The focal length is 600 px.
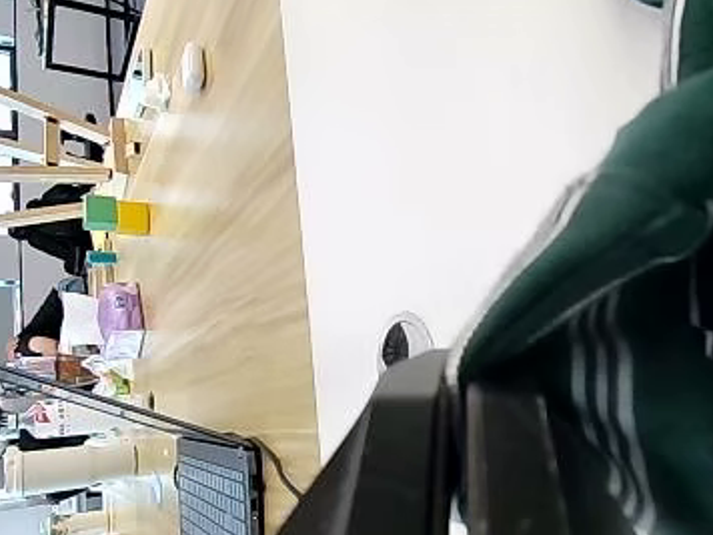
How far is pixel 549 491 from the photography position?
0.060m

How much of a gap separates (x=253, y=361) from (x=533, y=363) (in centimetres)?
54.1

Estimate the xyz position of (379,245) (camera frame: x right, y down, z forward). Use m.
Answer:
(0.015, -0.013, 0.371)

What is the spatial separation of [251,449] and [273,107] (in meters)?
0.318

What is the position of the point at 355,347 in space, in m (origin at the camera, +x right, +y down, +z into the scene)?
(0.000, 0.053, 0.397)

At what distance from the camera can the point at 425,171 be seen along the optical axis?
324mm

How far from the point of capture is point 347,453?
6.8 centimetres

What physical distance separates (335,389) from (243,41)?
0.385 metres

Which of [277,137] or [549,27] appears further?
[277,137]

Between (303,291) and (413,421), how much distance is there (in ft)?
1.395

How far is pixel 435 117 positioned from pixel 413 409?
0.865ft

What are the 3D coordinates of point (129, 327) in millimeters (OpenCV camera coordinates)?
(-407, 112, 1162)

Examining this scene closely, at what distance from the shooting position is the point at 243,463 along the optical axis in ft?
1.952

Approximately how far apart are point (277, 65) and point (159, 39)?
0.526 meters

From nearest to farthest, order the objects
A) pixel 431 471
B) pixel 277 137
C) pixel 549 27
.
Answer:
pixel 431 471
pixel 549 27
pixel 277 137

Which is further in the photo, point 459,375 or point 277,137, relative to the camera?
point 277,137

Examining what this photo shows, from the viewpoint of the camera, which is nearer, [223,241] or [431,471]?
[431,471]

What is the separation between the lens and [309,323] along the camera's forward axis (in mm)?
458

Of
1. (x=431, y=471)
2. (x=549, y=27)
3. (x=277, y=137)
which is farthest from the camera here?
(x=277, y=137)

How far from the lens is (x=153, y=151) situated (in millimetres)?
1037

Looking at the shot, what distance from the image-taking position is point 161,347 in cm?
99.9

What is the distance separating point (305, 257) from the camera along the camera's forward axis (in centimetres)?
47.1

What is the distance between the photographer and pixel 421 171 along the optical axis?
12.94 inches
